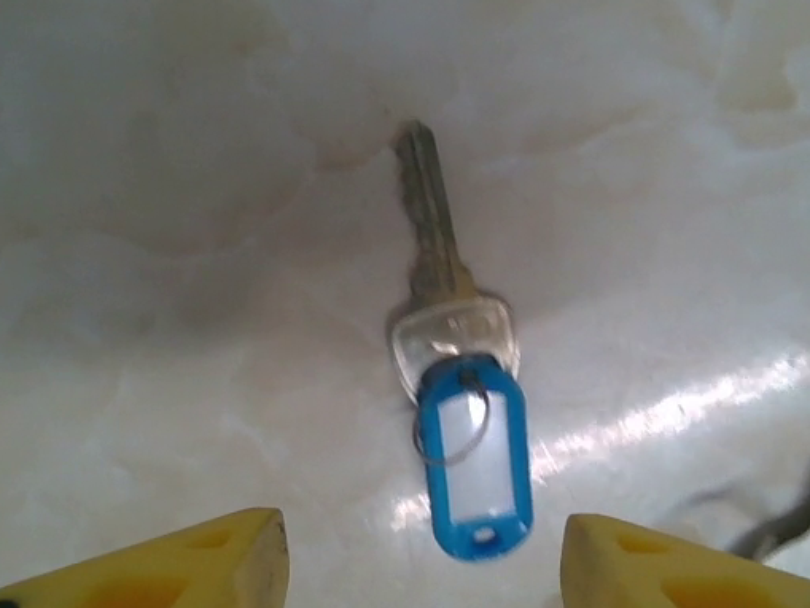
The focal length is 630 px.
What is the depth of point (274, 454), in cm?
13.0
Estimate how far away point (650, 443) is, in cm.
13.4
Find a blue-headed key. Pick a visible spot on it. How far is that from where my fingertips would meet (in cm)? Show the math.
Where the fingertips would meet: at (426, 542), depth ≈ 9.4 cm
Blue-headed key: at (454, 341), depth ≈ 12.3 cm
Forward = object depth − fingertip depth = 12.3 − 9.4 = 2.9 cm
Right of the fingertips ≈ 0.6 cm
Down from the fingertips ≈ -2.9 cm
Straight-line distance = √(forward² + right² + down²) = √(2.9² + 0.6² + (-2.9)²) = 4.1 cm
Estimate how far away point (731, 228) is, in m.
0.120
